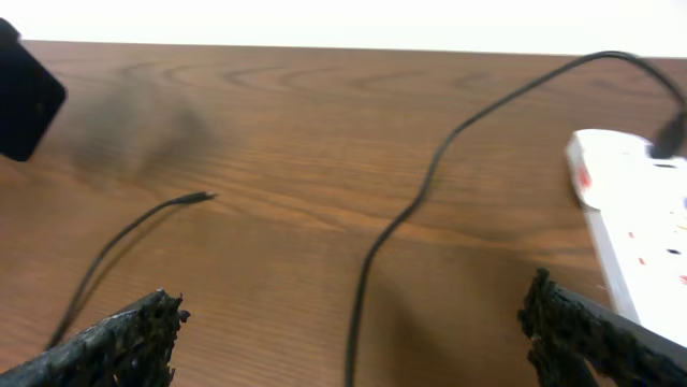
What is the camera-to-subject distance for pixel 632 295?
0.22 metres

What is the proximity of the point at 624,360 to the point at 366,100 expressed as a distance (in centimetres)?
40.1

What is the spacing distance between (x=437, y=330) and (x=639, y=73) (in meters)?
0.42

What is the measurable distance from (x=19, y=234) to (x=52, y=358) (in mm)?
386

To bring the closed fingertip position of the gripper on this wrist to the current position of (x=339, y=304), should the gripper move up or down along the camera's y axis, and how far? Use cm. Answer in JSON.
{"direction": "down", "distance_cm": 4.8}

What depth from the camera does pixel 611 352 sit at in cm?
6.6

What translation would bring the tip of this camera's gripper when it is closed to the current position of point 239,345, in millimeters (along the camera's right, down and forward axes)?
(-71, 73, 150)

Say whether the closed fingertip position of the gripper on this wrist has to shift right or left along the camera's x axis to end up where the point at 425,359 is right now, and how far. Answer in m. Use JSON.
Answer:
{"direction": "right", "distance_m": 0.056}

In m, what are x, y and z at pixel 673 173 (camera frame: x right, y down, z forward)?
(0.229, -0.013, 0.238)

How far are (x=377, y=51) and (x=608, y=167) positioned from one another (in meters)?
0.36

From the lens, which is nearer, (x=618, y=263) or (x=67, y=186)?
(x=618, y=263)

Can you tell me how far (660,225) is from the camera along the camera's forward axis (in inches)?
9.61

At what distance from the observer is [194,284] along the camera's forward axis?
0.28 m

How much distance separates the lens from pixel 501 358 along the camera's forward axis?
221mm

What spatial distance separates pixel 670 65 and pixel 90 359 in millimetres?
603

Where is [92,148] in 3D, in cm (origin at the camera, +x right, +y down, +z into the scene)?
(-30.7, -5.3, 42.8)

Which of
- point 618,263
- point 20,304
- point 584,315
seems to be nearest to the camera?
point 584,315

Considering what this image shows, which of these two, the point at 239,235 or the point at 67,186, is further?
the point at 67,186

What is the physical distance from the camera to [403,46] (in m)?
0.53

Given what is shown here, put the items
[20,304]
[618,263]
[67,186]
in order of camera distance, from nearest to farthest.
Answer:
[618,263], [20,304], [67,186]

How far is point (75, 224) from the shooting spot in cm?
34.3

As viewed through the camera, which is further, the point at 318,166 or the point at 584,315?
the point at 318,166

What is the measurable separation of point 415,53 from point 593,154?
307 mm

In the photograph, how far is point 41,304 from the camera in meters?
0.28

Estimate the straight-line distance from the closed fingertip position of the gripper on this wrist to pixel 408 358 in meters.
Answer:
0.16

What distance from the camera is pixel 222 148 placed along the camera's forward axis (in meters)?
0.40

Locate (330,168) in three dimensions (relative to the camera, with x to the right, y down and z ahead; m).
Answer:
(-0.010, -0.024, 0.358)
